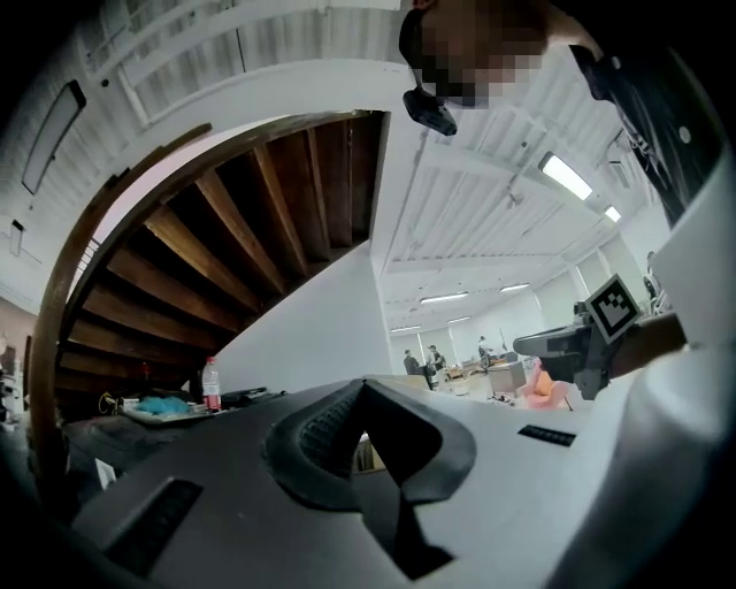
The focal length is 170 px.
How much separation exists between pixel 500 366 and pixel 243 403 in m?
4.644

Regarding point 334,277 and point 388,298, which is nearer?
point 334,277

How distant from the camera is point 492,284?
4006 millimetres

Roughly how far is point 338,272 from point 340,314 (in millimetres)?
439

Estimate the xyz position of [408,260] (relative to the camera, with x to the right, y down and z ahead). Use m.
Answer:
(0.709, -0.538, 2.593)

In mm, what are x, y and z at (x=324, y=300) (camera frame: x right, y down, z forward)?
(-353, 50, 1598)

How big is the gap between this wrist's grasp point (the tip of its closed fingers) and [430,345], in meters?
5.696

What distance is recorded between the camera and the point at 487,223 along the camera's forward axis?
1.961 metres

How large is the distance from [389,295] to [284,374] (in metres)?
2.674

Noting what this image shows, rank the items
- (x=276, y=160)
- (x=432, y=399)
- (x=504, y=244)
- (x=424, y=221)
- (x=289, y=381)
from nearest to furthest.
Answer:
(x=432, y=399) < (x=276, y=160) < (x=289, y=381) < (x=424, y=221) < (x=504, y=244)

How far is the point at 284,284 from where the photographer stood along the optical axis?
5.011 ft

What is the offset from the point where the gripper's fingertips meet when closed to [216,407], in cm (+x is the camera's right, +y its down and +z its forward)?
(-51.1, 33.5, 31.9)

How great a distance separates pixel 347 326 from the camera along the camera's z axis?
5.114 ft

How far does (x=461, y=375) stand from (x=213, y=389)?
21.079 ft

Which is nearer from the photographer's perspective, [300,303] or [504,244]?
[300,303]

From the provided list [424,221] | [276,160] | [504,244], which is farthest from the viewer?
[504,244]

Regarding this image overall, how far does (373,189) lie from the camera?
1.304m

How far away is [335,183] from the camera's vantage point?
1.075m

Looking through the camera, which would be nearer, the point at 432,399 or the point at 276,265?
the point at 432,399

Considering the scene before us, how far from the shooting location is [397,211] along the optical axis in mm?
1371

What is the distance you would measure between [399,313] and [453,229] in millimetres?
2655

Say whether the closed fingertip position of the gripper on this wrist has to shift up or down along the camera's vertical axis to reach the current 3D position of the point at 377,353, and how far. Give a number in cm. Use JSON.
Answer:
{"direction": "down", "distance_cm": 47.4}

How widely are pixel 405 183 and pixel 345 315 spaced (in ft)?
3.958

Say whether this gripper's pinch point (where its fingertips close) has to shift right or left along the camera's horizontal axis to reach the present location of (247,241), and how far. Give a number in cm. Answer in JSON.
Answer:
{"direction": "left", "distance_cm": 68.6}

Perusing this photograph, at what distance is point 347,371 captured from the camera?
4.660ft

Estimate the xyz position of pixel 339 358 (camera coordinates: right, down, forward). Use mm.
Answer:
(-198, 546, 1447)

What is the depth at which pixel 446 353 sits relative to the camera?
16.772ft
